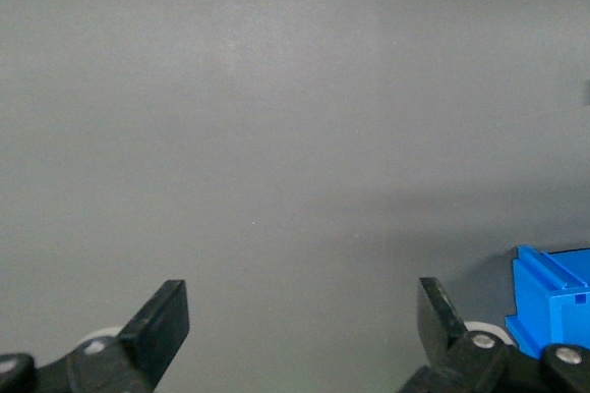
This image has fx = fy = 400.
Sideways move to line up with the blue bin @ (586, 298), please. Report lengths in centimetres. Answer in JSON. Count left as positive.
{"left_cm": -31.4}

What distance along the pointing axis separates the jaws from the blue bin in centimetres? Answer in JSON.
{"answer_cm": 28.7}

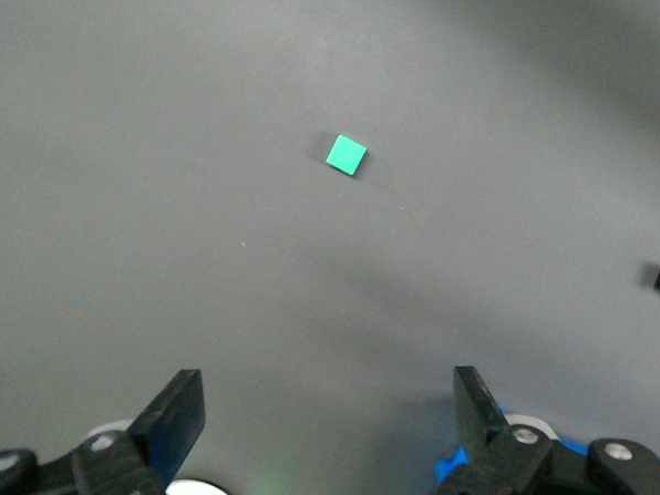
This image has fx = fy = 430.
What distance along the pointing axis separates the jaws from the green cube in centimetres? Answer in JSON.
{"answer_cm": 35.1}

